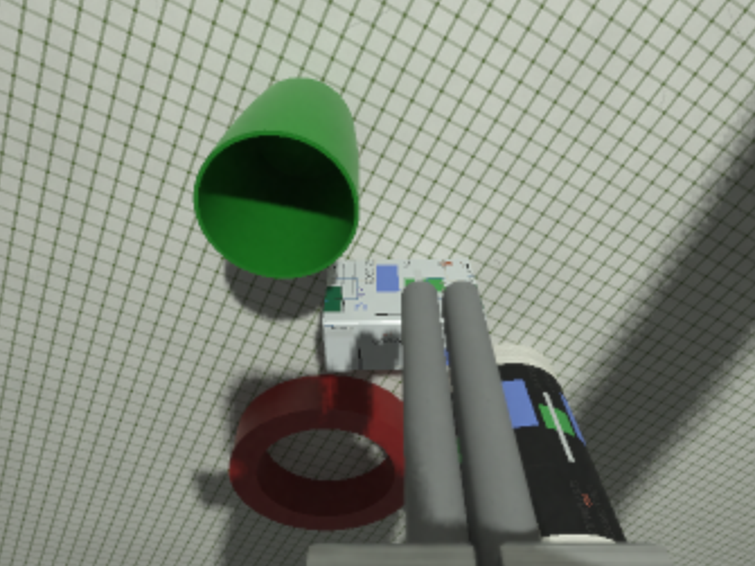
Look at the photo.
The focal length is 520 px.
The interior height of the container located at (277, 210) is 2.7 in.
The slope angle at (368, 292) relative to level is 90°.
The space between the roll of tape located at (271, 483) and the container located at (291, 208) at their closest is 4.4 in.
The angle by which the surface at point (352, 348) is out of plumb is 90°.
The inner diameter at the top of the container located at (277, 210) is 1.7 in.
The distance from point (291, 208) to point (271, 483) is 7.3 in.
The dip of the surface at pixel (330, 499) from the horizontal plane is 90°.
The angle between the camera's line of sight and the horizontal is 56°.
